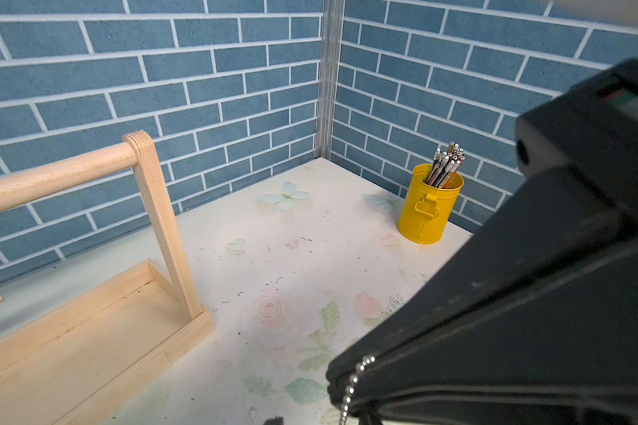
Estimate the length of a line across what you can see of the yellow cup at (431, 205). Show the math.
Physical size ≈ 8.5 cm
Edge pixels: (405, 197), (450, 212)
Size in pixels = √((450 - 405)² + (212 - 197)²) = 47 px
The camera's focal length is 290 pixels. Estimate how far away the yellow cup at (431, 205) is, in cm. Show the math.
Depth = focal length × physical size / size in pixels = 290 × 8.5 / 47 = 52.4 cm
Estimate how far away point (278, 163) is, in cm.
76.9
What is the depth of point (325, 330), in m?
0.42
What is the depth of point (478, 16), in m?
0.49
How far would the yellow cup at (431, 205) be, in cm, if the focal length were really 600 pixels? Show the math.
Depth = focal length × physical size / size in pixels = 600 × 8.5 / 47 = 108.5 cm
